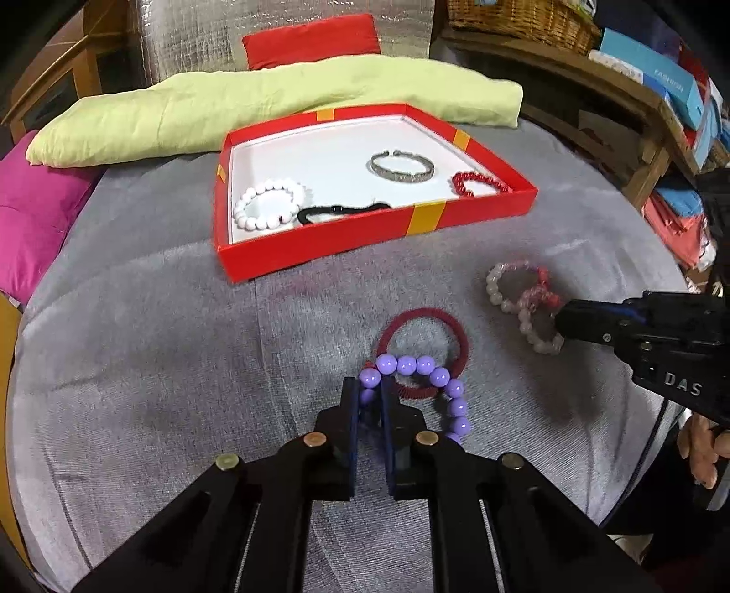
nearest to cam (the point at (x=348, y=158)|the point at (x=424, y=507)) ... point at (x=424, y=507)
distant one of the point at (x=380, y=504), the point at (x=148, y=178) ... point at (x=148, y=178)
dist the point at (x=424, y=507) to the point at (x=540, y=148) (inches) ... 22
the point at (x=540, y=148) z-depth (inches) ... 15
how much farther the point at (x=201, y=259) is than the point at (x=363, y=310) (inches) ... 1
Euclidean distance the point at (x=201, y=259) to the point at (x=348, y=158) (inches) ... 7
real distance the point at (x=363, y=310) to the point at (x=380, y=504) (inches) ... 4
